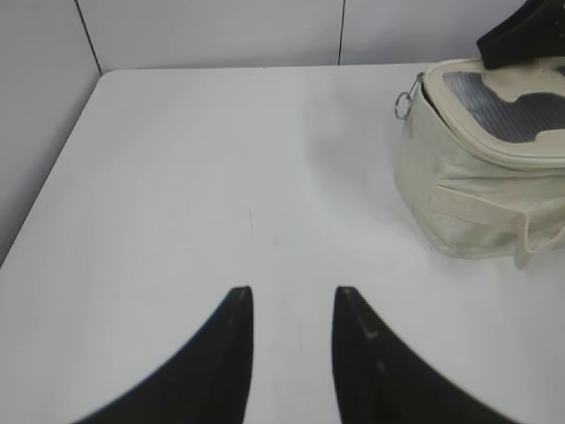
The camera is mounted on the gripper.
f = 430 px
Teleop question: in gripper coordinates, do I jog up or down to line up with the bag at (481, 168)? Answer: Shift down.
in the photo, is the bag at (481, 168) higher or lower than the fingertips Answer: In the photo, the bag at (481, 168) appears higher than the fingertips.
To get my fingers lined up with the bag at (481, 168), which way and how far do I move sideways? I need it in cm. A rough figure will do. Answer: Close to 16 cm to the right.
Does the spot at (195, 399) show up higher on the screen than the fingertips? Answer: No.
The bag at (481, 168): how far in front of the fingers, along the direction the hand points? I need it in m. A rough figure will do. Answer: That'd be 0.26 m.
